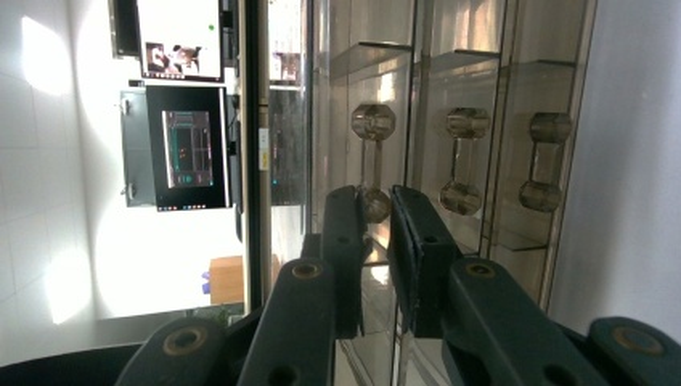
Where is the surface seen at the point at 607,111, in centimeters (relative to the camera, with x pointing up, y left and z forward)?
(2.9, -9.4, 12.2)

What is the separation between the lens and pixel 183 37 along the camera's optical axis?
1.300 metres

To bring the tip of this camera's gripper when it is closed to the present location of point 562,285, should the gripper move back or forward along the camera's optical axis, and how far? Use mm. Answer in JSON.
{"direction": "forward", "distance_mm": 27}

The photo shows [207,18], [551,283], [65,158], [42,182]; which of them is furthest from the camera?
[65,158]

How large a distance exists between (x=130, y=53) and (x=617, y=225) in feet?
10.734

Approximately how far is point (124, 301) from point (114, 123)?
4.861ft

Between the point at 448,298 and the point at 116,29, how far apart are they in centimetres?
332.9

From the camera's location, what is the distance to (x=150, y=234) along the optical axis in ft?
9.474

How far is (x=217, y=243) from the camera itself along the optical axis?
9.919 ft

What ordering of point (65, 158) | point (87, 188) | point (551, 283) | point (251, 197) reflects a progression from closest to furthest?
point (551, 283) → point (251, 197) → point (65, 158) → point (87, 188)

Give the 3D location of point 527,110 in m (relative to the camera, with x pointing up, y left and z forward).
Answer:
(0.031, -0.069, 0.128)

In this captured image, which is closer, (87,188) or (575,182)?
(575,182)

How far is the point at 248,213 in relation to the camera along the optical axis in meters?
1.130

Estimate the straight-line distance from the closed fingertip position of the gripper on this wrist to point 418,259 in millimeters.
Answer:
39

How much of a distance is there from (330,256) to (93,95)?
10.841ft

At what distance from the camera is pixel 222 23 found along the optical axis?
132.1 centimetres

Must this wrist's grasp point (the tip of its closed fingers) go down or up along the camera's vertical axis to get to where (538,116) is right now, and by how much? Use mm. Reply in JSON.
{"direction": "up", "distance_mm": 36}

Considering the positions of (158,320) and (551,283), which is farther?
(158,320)

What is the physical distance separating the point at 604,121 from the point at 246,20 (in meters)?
1.075

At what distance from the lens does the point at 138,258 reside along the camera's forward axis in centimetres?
289.7

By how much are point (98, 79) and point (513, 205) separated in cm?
330.4

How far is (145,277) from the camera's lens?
293.4 cm

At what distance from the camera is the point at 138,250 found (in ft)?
9.470

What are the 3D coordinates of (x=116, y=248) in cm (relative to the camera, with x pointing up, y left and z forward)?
(-45.3, 184.5, 284.5)

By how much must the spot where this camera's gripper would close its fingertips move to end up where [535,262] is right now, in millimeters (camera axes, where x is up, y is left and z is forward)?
(-21, -70, 29)

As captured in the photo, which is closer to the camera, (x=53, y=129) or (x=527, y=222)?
(x=527, y=222)

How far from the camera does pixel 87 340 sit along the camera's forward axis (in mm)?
2801
